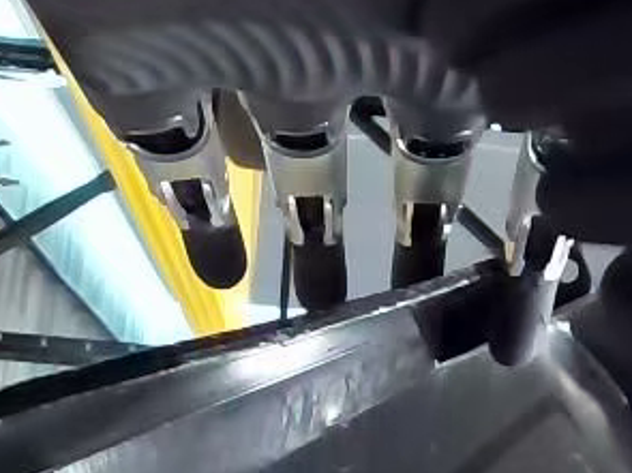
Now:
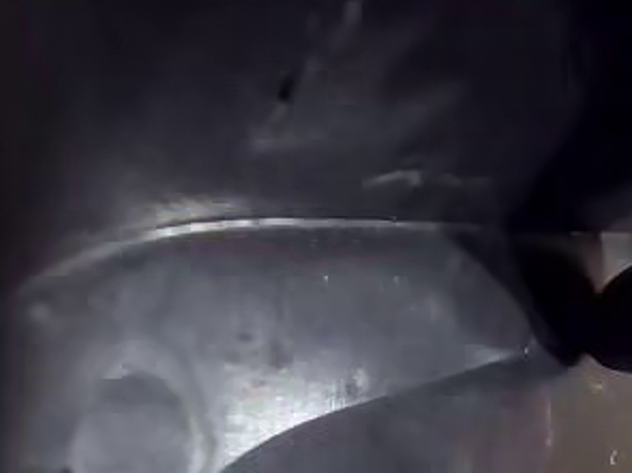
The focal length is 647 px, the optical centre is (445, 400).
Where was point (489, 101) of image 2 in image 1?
moved
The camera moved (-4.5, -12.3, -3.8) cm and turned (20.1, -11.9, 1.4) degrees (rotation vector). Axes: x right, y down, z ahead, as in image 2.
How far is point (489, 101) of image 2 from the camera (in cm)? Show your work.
Match in image 1: it moved, so can't triangulate
Estimated depth ≈ 7.5 cm
